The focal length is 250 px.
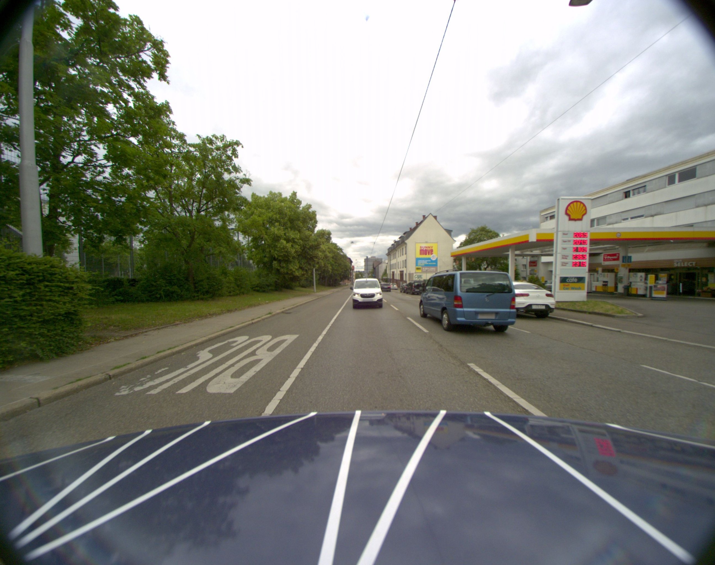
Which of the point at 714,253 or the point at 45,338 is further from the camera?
the point at 714,253

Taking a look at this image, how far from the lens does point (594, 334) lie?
8.49m

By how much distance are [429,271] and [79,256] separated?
53286 mm

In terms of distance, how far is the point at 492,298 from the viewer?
6419 mm

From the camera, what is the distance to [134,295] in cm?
1257

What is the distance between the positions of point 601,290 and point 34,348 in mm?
33768

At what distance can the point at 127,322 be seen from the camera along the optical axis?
835cm

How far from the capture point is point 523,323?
6.06m

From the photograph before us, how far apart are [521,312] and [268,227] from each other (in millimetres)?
26861

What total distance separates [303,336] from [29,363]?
5.45 metres

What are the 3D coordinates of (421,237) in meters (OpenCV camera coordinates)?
(14.02, -10.75, 56.11)

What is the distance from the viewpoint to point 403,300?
76.9 ft

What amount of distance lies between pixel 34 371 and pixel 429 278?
56427mm

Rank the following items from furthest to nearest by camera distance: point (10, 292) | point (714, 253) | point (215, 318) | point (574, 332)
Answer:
point (714, 253), point (215, 318), point (574, 332), point (10, 292)

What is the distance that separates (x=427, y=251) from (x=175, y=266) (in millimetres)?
49604

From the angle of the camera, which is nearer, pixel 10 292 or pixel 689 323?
pixel 10 292

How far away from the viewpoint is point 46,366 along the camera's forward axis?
4.72 metres

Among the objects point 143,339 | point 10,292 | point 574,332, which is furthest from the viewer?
point 574,332

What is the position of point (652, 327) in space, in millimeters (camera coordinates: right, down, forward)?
(10534, 1525, 9006)

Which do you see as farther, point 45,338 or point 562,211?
point 562,211

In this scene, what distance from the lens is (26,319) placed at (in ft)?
14.6

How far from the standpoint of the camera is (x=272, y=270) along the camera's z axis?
26.2m

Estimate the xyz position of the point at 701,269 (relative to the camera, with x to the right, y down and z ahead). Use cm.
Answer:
(2965, -136, 2175)
